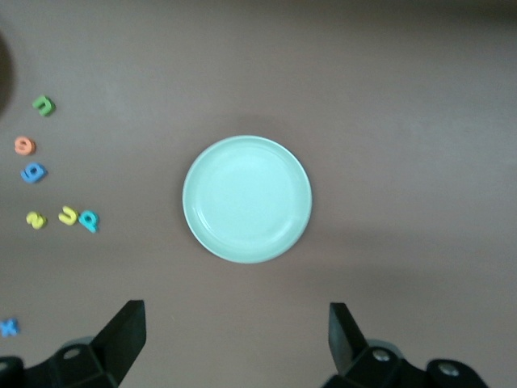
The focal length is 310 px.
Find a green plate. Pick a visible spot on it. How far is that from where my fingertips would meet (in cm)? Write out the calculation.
Where the fingertips would meet: pixel (239, 309), depth ≈ 16.4 cm
Green plate: pixel (246, 199), depth ≈ 50.5 cm
Ahead = object depth - fingertip depth = 50.5 - 16.4 = 34.1 cm
Right of the fingertips ≈ -1.1 cm
Down from the fingertips ≈ -5.3 cm
Distance = sqrt(ahead^2 + right^2 + down^2) = sqrt(34.1^2 + (-1.1)^2 + (-5.3)^2) = 34.5 cm
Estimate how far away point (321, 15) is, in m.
0.482
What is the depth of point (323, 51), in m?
0.488
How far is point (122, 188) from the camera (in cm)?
50.4
